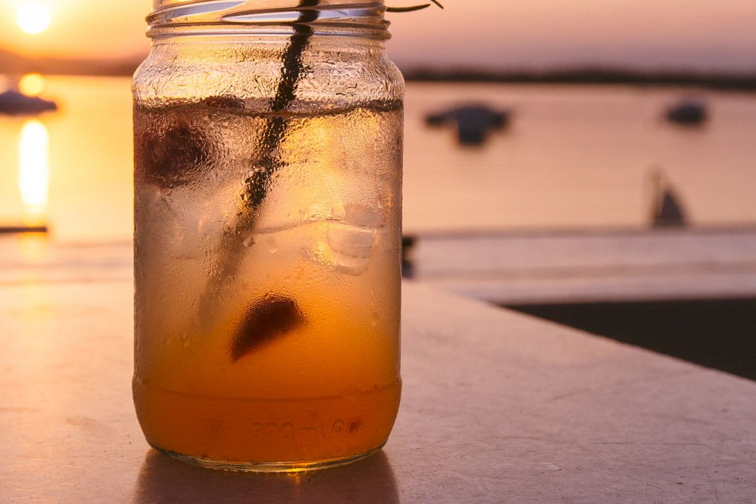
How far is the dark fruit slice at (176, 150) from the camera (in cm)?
33.4
